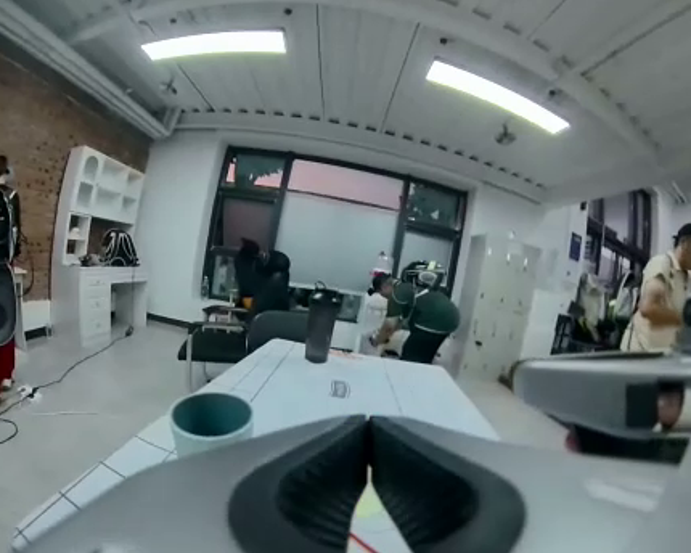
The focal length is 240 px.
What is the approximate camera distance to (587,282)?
307.5 cm

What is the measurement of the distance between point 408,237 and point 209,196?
9.004ft

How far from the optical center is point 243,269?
2325 millimetres

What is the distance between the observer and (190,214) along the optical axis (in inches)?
111.76

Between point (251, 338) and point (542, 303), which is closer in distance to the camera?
point (251, 338)

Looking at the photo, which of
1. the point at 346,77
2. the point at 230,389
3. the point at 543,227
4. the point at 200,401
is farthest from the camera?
the point at 543,227

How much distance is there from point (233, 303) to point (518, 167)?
155.18 inches

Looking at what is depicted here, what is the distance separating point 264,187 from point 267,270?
1.802m

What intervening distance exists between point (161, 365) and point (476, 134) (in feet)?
13.061

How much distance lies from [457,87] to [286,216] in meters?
2.471

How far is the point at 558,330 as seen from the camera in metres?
2.847

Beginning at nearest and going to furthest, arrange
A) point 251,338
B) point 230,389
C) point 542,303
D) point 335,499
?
point 335,499, point 230,389, point 251,338, point 542,303

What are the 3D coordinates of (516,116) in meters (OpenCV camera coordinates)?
(1.643, -1.624, 1.841)

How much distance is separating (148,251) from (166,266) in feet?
1.126

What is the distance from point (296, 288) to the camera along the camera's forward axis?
3.323 metres

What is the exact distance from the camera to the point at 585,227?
3.104 meters

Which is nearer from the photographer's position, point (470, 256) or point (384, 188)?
point (470, 256)

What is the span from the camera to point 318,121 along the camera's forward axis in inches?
110.52

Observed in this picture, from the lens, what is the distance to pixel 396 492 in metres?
0.069

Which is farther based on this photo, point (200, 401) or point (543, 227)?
point (543, 227)

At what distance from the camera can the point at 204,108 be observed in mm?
2648

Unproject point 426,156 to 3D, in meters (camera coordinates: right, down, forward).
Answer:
(1.024, -1.567, 2.883)

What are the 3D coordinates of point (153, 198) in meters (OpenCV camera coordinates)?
(-2.578, -1.077, 2.773)
